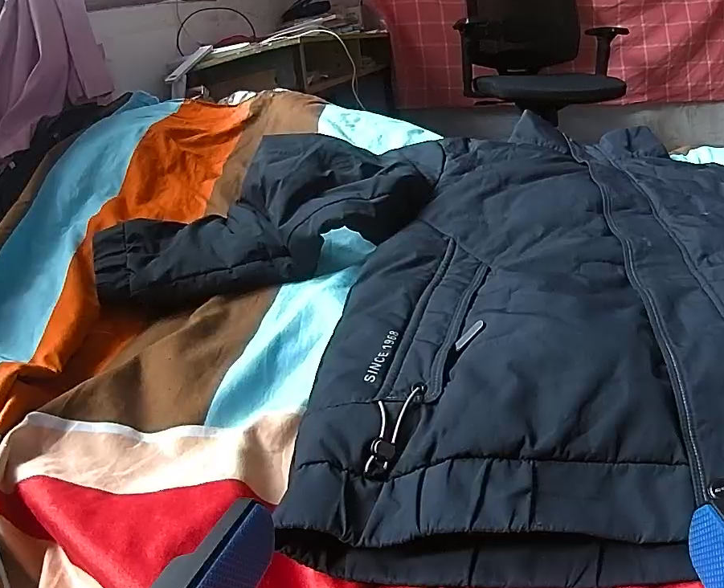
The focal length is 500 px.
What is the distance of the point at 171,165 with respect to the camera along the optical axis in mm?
735

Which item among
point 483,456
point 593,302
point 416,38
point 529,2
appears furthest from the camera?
point 416,38

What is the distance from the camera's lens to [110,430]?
0.303 meters

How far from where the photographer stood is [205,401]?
34.5cm

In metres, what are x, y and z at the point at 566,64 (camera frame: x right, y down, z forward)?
(0.752, -0.949, 1.706)

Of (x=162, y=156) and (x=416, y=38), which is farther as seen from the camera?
(x=416, y=38)

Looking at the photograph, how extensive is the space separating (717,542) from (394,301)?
1.009 ft

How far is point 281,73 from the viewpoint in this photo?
1080 millimetres

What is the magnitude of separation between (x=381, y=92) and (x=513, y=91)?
80.0 cm

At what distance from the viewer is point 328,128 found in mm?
751

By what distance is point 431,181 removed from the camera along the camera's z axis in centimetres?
57.7

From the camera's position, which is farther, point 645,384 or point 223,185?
point 223,185

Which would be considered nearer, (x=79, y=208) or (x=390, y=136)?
(x=79, y=208)

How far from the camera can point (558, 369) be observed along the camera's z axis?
0.236m

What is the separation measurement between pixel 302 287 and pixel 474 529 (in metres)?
0.344

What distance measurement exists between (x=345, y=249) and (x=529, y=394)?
0.351 meters

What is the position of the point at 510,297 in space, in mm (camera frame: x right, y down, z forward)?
(98, 2, 318)

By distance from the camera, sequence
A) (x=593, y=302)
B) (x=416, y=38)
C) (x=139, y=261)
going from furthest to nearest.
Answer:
(x=416, y=38) → (x=139, y=261) → (x=593, y=302)

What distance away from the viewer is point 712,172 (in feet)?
1.749

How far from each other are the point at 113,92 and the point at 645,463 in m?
1.161

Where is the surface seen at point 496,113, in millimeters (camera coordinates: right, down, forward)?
(541, -791, 1974)

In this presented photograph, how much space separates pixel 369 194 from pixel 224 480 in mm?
336

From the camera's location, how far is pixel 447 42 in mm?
1816
